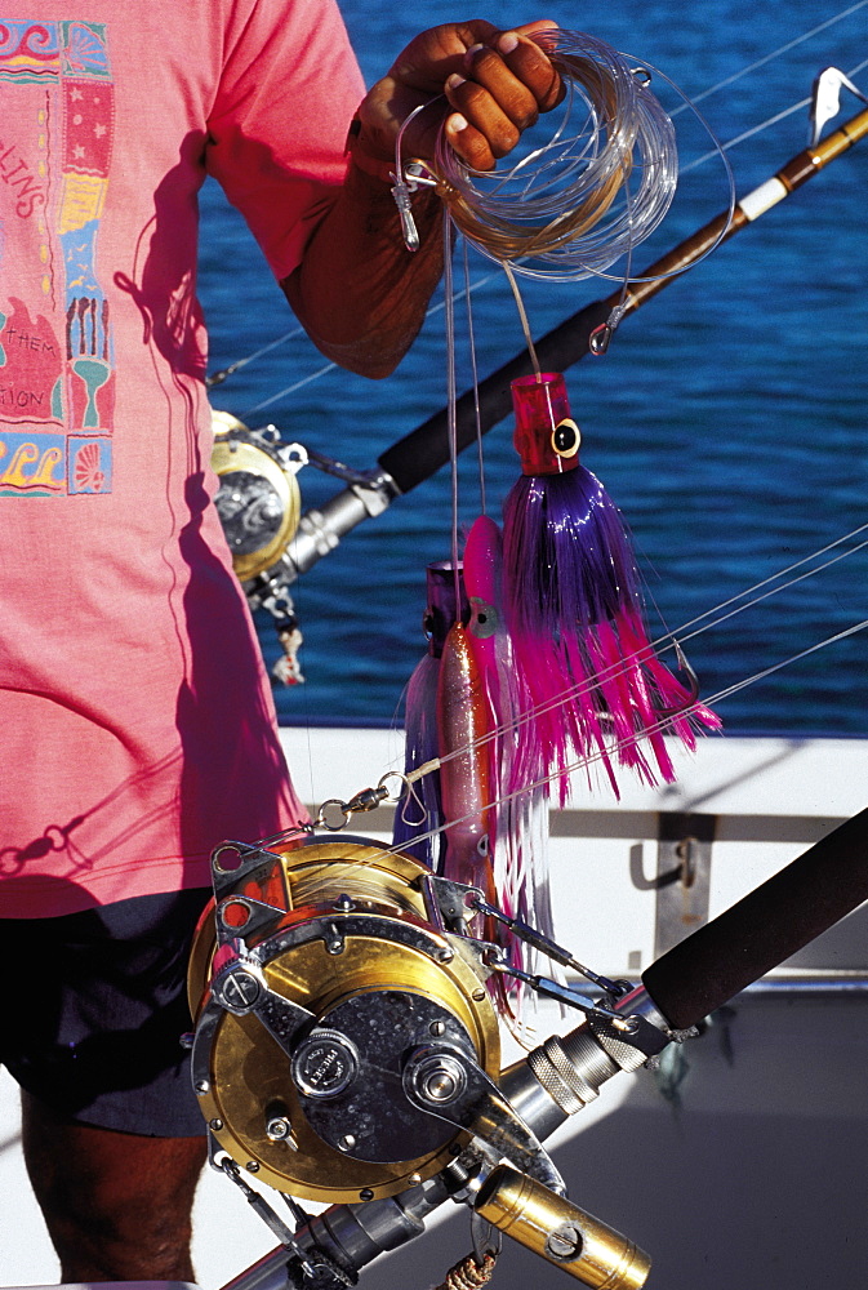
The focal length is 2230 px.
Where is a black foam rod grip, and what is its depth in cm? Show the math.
Position in the image: (490, 401)
Edge pixels: (392, 476), (609, 306)
Apparent span = √((609 − 392)² + (476 − 306)²) = 276 px
Physical span ≈ 28.4 cm
Depth = focal length × physical span / apparent span = 2230 × 28.4 / 276 = 229.5 cm
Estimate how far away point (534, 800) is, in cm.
151.2
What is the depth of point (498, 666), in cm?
148.0
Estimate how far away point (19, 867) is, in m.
1.634
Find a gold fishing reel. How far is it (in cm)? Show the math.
Position in the image: (334, 1018)
Edge pixels: (303, 843), (368, 1199)
Apparent span = √((368 − 303)² + (1199 − 843)²) = 362 px
Physical span ≈ 20.8 cm
Depth = focal length × physical span / apparent span = 2230 × 20.8 / 362 = 128.1 cm
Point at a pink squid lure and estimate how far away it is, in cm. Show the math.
Position in the image: (581, 617)
Edge pixels: (530, 377), (615, 795)
Apparent span = √((615 − 530)² + (795 − 377)²) = 427 px
Physical span ≈ 28.1 cm
Depth = focal length × physical span / apparent span = 2230 × 28.1 / 427 = 146.8 cm
